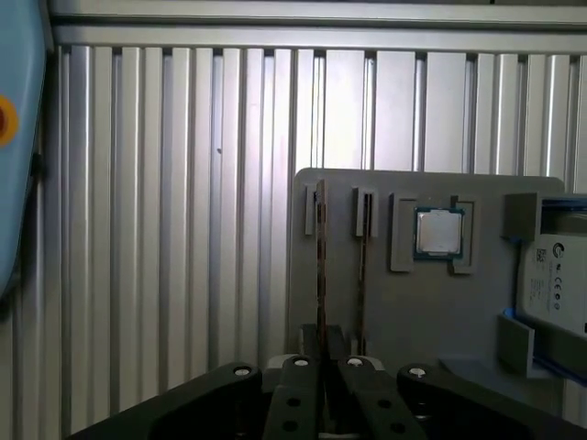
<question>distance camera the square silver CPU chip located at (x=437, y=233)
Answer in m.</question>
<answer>0.264 m.</answer>
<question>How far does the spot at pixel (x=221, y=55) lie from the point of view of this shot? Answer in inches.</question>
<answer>11.1 in.</answer>
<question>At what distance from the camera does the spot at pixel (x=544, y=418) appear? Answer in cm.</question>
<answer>8.2 cm.</answer>
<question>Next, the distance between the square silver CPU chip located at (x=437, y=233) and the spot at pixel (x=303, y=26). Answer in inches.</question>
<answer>7.5 in.</answer>
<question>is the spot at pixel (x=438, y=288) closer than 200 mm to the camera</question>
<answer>No.</answer>
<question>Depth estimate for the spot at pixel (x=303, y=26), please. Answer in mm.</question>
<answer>283 mm.</answer>
